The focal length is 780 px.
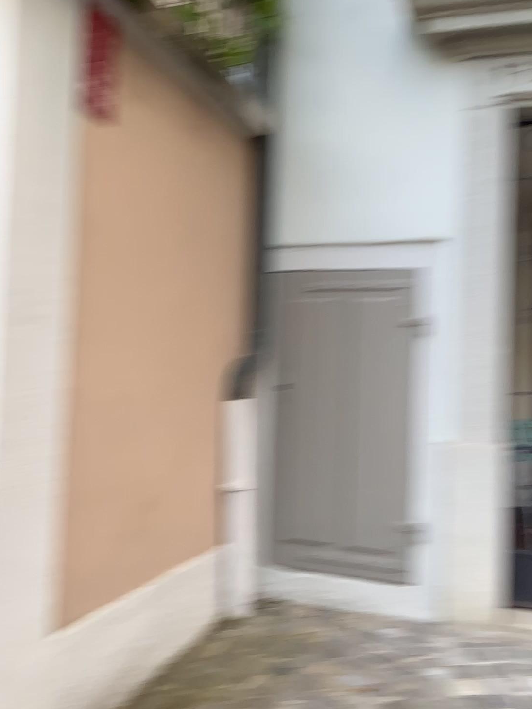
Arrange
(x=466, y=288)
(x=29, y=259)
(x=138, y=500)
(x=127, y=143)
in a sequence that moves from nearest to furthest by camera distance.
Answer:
1. (x=29, y=259)
2. (x=127, y=143)
3. (x=138, y=500)
4. (x=466, y=288)

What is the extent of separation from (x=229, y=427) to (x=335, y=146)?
51.8 inches

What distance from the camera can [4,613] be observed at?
5.84 ft

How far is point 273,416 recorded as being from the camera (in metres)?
3.32

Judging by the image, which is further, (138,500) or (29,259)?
(138,500)

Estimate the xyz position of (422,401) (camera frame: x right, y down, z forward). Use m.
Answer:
(0.63, 0.19, 3.14)

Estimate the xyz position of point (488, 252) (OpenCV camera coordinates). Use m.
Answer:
(0.86, -0.40, 3.01)

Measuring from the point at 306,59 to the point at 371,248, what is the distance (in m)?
0.91

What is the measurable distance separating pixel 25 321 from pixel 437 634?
192 cm

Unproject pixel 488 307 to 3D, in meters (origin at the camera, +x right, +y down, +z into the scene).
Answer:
(0.86, -0.18, 3.02)

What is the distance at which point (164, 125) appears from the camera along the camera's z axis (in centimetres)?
234

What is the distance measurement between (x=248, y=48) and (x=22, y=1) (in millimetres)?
1166

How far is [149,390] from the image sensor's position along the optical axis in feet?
7.63

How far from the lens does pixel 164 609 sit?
8.07 ft

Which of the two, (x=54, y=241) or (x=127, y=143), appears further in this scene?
(x=127, y=143)

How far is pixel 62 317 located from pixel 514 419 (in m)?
1.84

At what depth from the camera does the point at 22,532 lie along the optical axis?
1784mm

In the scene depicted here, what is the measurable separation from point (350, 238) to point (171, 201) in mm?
1090

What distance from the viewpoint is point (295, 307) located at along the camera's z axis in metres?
3.37

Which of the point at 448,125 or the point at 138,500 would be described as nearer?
the point at 138,500

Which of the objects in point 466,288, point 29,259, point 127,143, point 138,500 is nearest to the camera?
point 29,259

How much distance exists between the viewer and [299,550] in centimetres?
334

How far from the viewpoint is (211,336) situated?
2730mm
